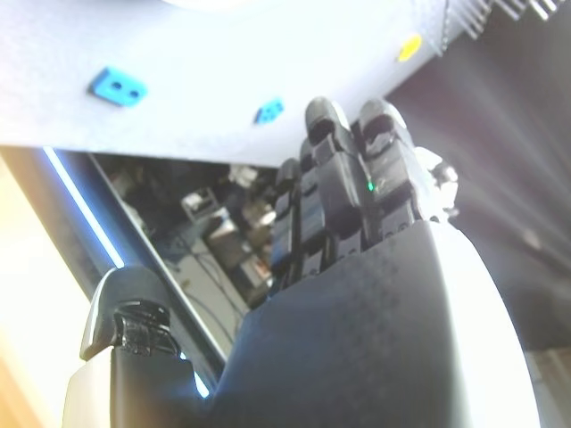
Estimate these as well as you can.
**Estimate how far pixel (132, 38) lies from pixel (456, 142) in the physical scene. In meters, please. A rough figure will do. Number only.**
0.80

**Which would the camera see as farther away: pixel (456, 142) or pixel (185, 61)?**
pixel (456, 142)

**Compare pixel (539, 73) with pixel (89, 107): which one is closer to the camera?**
pixel (89, 107)

**Estimate depth: pixel (505, 255). In meters, please. A rough figure will do. Number only.**
0.86

